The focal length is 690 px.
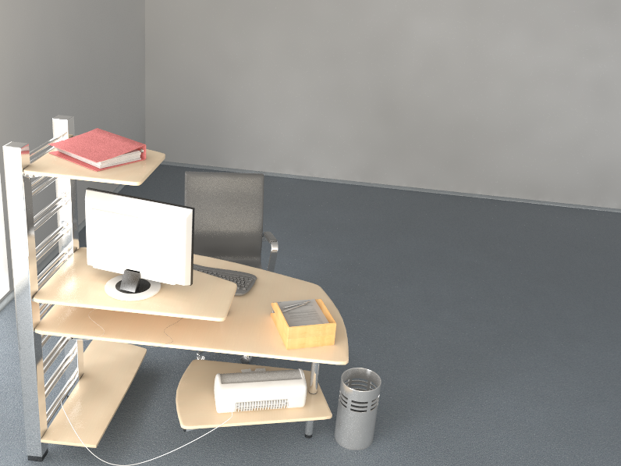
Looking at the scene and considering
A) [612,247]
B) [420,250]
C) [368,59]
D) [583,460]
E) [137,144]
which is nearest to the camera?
[137,144]

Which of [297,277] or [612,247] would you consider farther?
[612,247]

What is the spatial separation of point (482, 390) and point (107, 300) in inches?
91.9

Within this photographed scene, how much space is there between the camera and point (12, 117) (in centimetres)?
452

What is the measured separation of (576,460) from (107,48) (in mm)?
4879

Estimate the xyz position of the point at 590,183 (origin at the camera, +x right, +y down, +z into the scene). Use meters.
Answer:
(3.04, -0.54, 7.36)

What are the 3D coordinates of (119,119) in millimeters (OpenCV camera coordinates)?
(-1806, -1082, 6614)

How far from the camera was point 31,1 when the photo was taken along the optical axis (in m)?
4.58

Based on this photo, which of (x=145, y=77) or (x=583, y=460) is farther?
(x=145, y=77)

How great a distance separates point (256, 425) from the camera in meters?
3.76

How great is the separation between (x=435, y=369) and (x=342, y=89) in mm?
3678

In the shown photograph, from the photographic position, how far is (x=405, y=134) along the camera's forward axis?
287 inches

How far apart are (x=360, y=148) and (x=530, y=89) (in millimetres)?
1862

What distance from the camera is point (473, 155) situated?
7.34 metres

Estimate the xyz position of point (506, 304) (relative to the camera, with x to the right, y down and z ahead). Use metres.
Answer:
(1.51, 0.54, 5.27)

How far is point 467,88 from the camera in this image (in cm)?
706

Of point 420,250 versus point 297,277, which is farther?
point 420,250

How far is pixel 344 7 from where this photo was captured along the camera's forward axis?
6841 millimetres

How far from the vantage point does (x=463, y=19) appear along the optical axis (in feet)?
22.3

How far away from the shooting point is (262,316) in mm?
3376

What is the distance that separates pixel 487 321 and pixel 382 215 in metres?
2.04

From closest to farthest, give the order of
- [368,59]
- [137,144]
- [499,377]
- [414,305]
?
[137,144] → [499,377] → [414,305] → [368,59]

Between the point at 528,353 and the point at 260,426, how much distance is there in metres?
1.96
